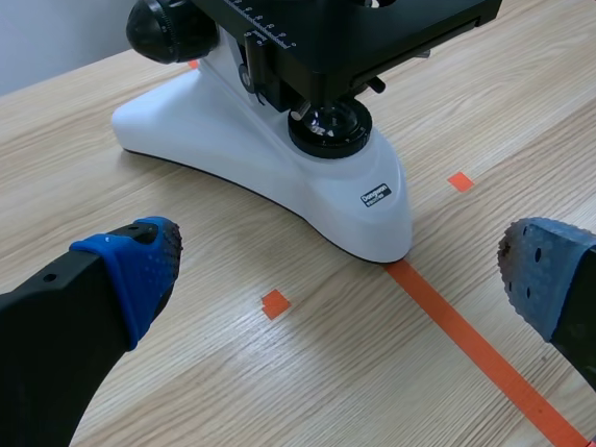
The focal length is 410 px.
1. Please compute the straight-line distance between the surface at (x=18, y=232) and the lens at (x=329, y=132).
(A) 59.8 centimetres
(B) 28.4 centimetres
(B)
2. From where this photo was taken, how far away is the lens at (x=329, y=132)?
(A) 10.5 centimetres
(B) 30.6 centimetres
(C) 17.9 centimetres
(B)
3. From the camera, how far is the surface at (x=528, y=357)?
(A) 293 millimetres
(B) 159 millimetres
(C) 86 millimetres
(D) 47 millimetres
(A)
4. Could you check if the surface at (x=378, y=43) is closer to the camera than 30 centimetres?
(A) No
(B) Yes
(B)
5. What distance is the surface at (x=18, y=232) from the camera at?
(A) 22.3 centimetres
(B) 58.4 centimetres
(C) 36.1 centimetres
(C)
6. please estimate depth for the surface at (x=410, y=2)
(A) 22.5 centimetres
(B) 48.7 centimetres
(A)
